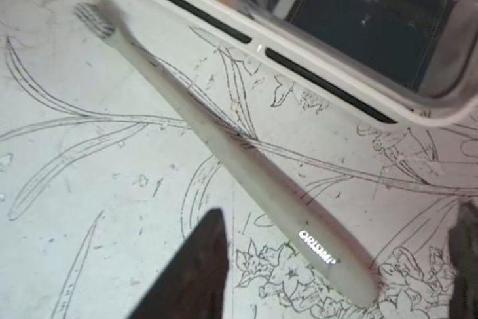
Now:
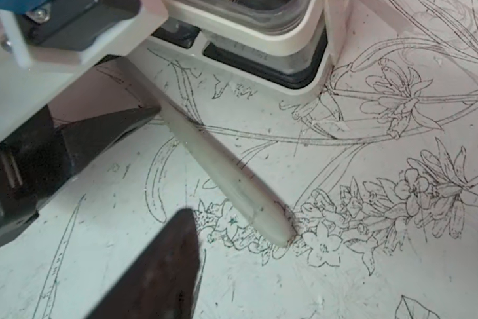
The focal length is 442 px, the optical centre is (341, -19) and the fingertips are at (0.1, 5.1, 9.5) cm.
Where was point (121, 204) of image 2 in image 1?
[149, 230]
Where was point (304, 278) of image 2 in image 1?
out of view
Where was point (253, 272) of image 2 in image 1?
out of view
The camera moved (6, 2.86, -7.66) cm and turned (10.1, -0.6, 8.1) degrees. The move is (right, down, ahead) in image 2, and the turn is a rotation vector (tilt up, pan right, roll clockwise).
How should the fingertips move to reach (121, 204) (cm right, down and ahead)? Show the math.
Match in image 1: (149, 230)
Lens distortion: small
With the camera's turn undone = (149, 230) rotated by (-10.1, 0.6, -8.1) degrees = (177, 373)
Shift in y = 373 - 204 = 169 px
Pixels from centre = 373 - (-19) = 392 px
Depth = (focal length × move down - pixels from centre × move ahead) / shift = (442 × 2.86 - 392 × (-7.66)) / 169 = (1264.12 - (-3002.72)) / 169 = 4266.84 / 169 = 25.2 cm
Right of the camera ≈ -12.5 cm
Down from the camera ≈ 11.8 cm
Offset = (right, down, depth) - fingertips = (-12.5, 11.8, 25.2) - (0.1, 5.1, 9.5) = (-12.6, 6.7, 15.7) cm
Is that point where the fingertips would close? no
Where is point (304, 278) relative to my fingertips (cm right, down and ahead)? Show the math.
Match in image 1: out of view, so can't triangulate
Depth by eye ≈ 23.3 cm
Right of the camera ≈ -2.0 cm
Down from the camera ≈ 14.6 cm
Offset = (right, down, depth) - fingertips = (-2.0, 14.6, 23.3) - (0.1, 5.1, 9.5) = (-2.1, 9.5, 13.8) cm
Is that point where the fingertips would close? no
